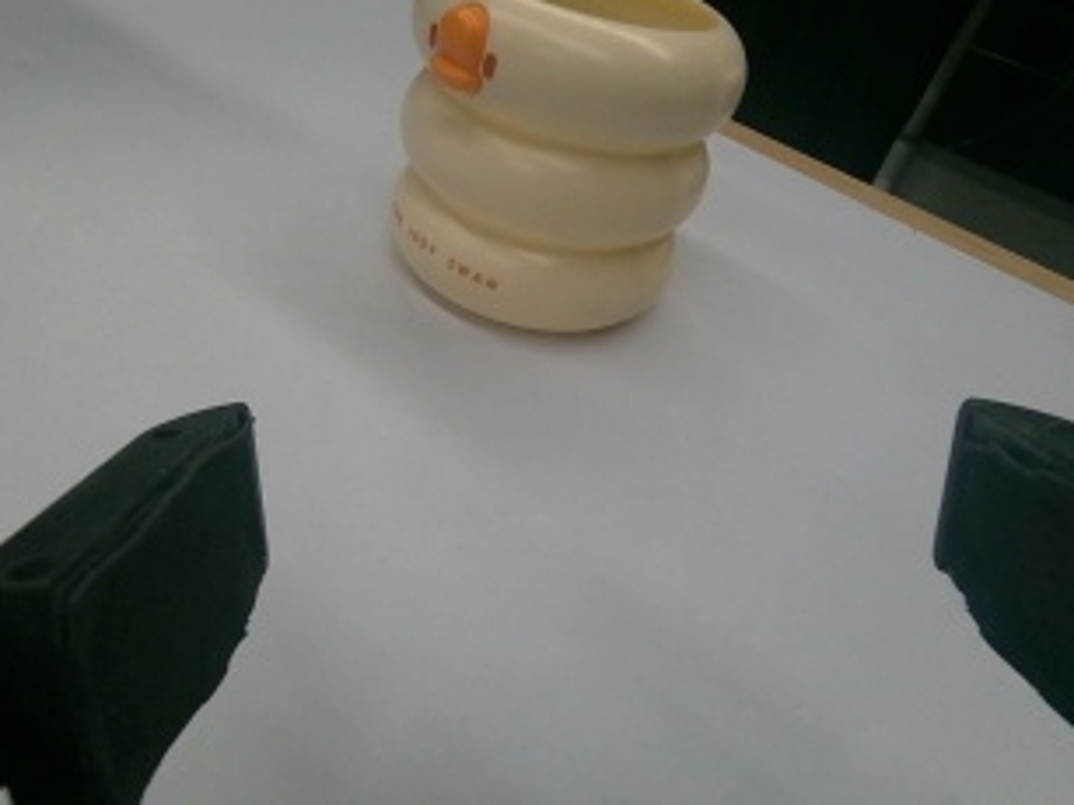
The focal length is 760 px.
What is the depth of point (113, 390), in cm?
19.5
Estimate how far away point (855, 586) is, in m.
0.204
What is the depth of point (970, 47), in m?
1.437
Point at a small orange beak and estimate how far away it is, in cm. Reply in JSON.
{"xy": [460, 61], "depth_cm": 20.2}
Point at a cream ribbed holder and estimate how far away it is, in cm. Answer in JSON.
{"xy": [575, 96], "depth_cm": 20.0}
